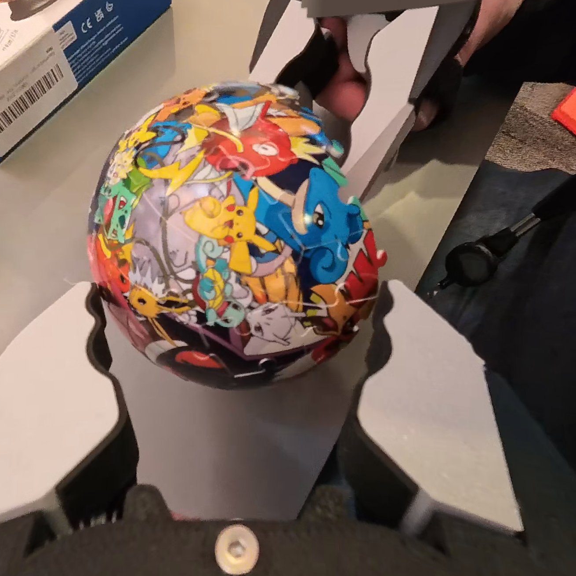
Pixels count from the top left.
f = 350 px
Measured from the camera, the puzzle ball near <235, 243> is 9.9 centimeters away.
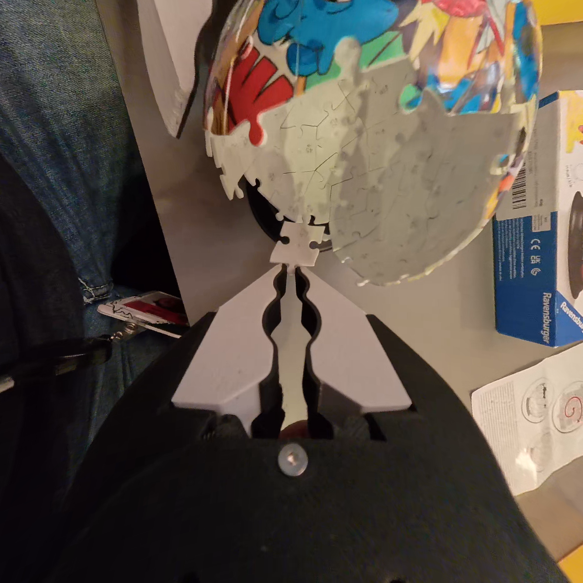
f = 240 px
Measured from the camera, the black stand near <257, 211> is 17.2 centimeters away.
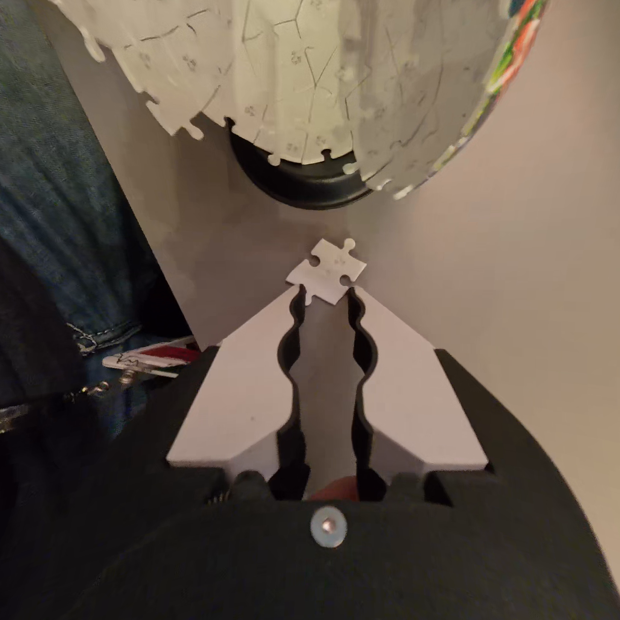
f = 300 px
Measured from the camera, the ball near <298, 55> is 14.2 centimeters away.
